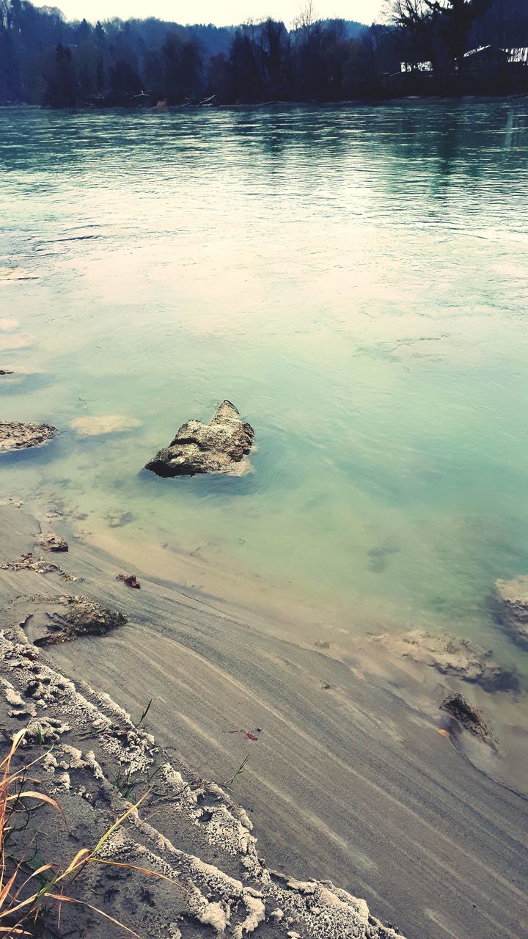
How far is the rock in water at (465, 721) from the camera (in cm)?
296.1
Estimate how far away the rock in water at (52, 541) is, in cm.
414.8
